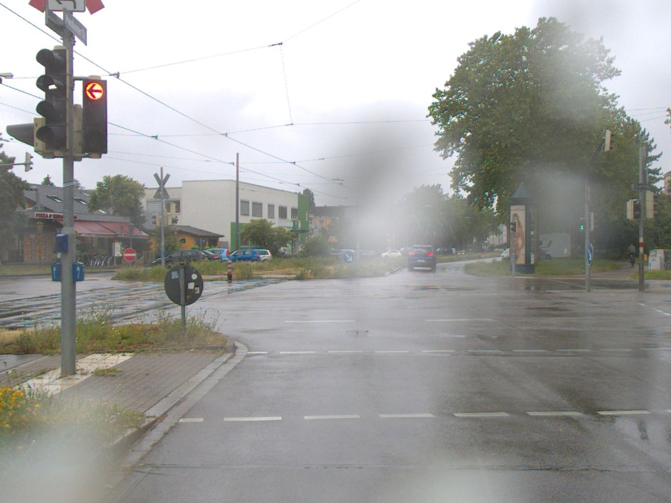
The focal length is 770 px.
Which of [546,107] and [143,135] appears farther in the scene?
[546,107]

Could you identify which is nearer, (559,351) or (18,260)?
(559,351)

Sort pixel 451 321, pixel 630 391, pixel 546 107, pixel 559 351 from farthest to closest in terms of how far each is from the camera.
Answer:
pixel 546 107, pixel 451 321, pixel 559 351, pixel 630 391

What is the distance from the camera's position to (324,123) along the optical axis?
35787mm

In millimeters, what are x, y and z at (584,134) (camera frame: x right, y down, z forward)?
(15514, -6935, 47300)

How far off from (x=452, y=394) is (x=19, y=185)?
160 feet

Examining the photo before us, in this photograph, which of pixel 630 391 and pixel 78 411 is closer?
pixel 78 411

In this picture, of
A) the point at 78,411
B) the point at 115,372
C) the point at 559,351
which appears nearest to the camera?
the point at 78,411

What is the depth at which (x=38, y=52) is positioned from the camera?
8.76 m

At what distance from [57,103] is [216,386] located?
11.3ft

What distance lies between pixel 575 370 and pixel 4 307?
726 cm

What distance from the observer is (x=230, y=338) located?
11384mm

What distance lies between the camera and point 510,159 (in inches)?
1946

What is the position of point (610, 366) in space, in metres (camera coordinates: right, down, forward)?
(3.57, 1.42, 9.91)

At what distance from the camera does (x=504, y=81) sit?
50.9 metres

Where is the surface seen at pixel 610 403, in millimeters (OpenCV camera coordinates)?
(2716, 1430, 7552)

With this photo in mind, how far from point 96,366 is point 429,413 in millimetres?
4110

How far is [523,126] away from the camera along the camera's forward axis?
49.7 metres

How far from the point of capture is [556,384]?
8.47m

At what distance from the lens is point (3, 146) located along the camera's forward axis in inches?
1985

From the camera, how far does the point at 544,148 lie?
159 feet

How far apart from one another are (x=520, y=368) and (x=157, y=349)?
4.90 meters

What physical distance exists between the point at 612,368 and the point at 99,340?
7.19 meters
